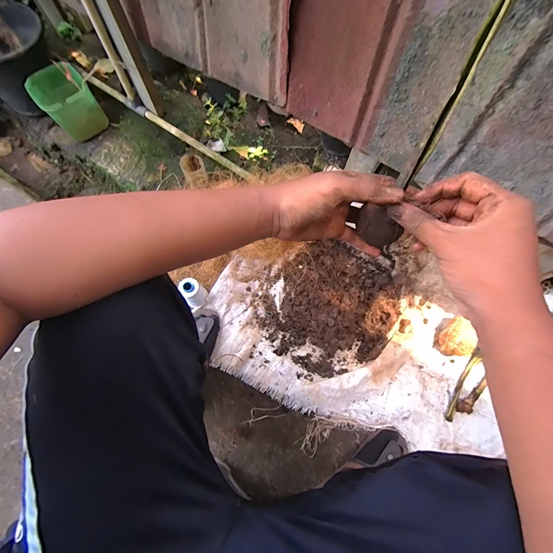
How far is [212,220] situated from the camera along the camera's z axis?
0.878ft

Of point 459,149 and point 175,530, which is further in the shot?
point 459,149

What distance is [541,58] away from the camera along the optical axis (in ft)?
1.25

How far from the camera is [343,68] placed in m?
0.54

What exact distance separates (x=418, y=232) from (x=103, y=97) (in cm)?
117.8

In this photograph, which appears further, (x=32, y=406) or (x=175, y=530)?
(x=175, y=530)

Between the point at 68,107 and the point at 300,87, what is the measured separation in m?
0.71

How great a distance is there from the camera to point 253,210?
0.921 feet

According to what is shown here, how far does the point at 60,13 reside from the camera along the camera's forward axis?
91.6 cm

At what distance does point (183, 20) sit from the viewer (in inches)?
25.33

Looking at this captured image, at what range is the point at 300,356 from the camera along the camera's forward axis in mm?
733

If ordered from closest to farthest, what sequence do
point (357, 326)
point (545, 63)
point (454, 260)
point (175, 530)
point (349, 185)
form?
point (454, 260) → point (349, 185) → point (175, 530) → point (545, 63) → point (357, 326)

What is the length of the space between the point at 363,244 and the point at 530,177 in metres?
0.40

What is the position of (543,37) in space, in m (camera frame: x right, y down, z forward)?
(0.344, -0.308, 0.364)

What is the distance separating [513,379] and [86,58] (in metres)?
1.46

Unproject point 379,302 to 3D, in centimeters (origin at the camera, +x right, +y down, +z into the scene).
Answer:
(28.4, 7.1, 77.4)

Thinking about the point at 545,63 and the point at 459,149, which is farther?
the point at 459,149

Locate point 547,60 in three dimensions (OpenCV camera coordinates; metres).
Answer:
(0.361, -0.288, 0.377)

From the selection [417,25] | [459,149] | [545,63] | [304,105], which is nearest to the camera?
[545,63]

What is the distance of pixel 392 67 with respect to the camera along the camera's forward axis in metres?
0.48

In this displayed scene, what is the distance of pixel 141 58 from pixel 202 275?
593mm

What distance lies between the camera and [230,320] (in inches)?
30.06

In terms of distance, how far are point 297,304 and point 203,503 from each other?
19.41 inches
